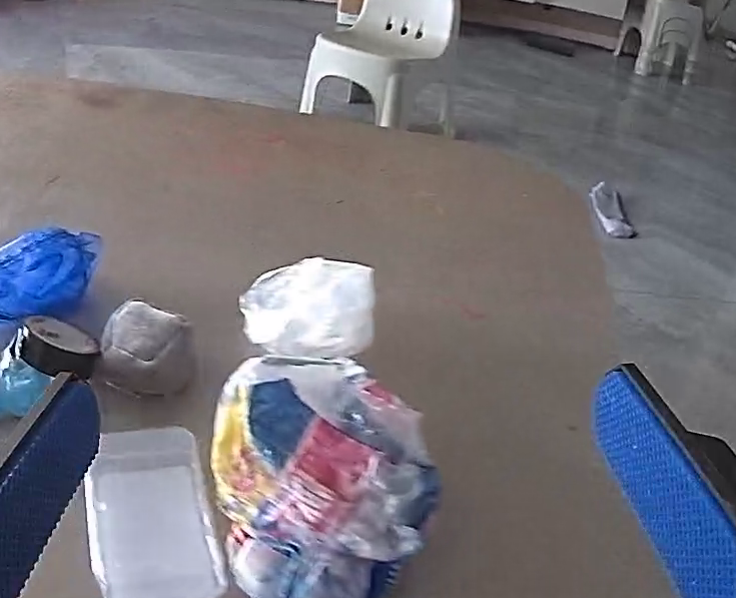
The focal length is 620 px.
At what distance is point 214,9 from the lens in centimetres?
247.2

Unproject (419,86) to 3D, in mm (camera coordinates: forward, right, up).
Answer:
(1426, 126, 509)

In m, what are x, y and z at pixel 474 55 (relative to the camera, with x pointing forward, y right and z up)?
(2.323, 0.436, 0.969)

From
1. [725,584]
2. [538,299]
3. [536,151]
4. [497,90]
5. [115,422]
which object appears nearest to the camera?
[725,584]

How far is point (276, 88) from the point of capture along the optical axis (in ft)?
6.113

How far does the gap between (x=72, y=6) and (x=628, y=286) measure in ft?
8.751

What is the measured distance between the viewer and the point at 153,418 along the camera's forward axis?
309 mm

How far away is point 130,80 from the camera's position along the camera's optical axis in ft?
5.935

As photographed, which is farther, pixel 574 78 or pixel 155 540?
pixel 574 78

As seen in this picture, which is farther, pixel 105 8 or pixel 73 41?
pixel 105 8

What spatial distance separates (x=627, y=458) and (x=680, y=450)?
1.5cm

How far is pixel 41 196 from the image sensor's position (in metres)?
0.454

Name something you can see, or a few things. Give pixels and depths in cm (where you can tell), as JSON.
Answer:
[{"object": "blue mesh bag", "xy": [34, 273]}, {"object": "white plastic chair", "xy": [385, 43], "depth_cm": 143.7}, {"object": "black tape roll", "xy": [61, 344], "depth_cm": 29.8}, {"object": "clear plastic tray", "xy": [149, 514]}]

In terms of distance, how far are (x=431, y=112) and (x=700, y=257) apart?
2.648 ft

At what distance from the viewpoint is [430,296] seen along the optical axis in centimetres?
41.9

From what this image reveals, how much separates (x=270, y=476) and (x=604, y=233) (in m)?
1.237

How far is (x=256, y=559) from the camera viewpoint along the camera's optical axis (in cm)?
22.0

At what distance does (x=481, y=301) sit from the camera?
424 millimetres
